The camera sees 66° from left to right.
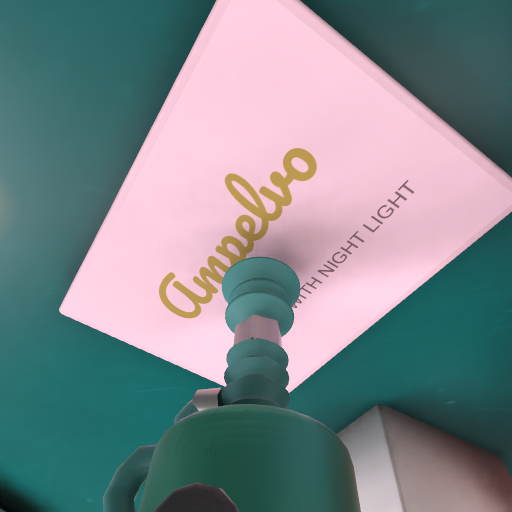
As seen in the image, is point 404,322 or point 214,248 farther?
point 404,322

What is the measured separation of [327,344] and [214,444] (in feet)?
0.337

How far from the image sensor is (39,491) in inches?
11.44

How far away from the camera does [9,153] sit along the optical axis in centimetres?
13.7

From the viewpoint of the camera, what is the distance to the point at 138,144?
133mm

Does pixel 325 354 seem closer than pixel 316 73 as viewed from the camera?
No

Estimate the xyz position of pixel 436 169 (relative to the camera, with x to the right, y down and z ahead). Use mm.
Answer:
(53, -25, 115)

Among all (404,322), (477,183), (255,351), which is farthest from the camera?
(404,322)

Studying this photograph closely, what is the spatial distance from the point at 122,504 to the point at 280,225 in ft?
0.279

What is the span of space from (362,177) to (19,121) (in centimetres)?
11.4

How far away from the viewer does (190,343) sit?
16.3 centimetres

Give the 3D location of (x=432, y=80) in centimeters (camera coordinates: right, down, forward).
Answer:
(5.3, -5.3, 11.8)

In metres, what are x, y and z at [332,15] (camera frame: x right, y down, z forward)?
(0.021, -0.067, 0.109)

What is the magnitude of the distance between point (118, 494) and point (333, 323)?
9.7 cm

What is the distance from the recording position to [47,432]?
24.2 centimetres

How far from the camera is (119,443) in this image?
0.246 m

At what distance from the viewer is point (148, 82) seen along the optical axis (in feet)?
0.399

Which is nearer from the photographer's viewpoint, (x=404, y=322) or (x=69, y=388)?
(x=404, y=322)

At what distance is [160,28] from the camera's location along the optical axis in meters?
0.113

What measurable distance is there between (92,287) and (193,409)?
78mm

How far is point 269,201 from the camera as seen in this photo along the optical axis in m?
0.123

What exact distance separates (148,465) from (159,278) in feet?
0.237

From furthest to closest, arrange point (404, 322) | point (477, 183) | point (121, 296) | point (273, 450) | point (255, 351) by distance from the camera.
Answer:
point (404, 322) > point (121, 296) > point (477, 183) > point (255, 351) > point (273, 450)
